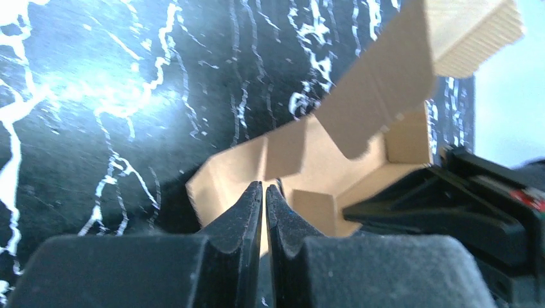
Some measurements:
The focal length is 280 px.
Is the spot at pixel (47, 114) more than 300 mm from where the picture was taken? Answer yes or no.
No

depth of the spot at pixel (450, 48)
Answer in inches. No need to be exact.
Around 10 in

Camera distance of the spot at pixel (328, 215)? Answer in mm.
Around 221 mm

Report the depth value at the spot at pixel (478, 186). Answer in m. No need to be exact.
Around 0.17 m

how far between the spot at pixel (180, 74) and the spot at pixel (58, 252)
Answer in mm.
Around 160 mm

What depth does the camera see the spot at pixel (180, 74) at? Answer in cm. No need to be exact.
Around 18 cm

